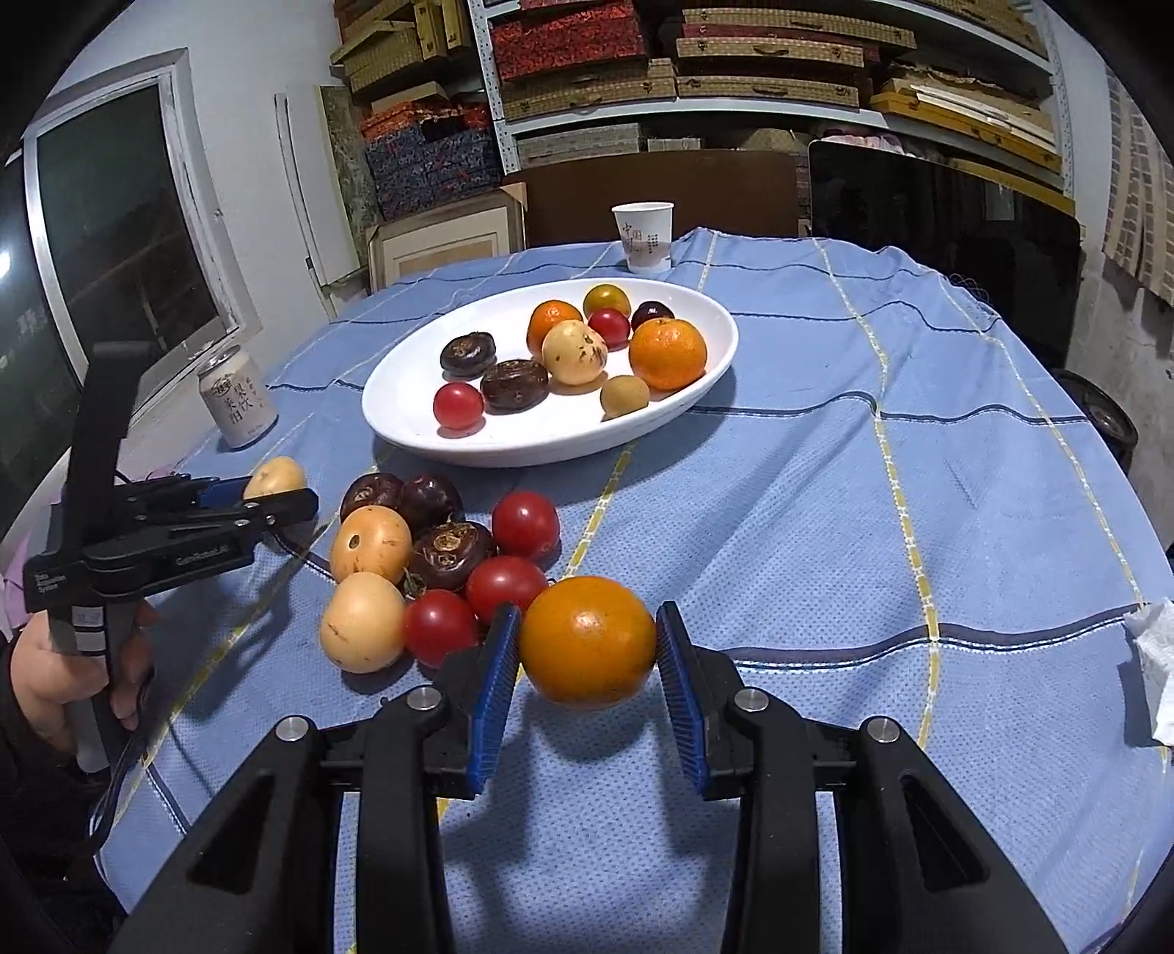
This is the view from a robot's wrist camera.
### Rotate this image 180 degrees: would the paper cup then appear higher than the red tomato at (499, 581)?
no

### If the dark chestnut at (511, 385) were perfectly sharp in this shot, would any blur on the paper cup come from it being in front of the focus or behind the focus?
behind the focus

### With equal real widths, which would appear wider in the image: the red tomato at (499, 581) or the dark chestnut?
the red tomato

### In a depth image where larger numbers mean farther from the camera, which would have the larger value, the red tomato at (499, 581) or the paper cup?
the paper cup

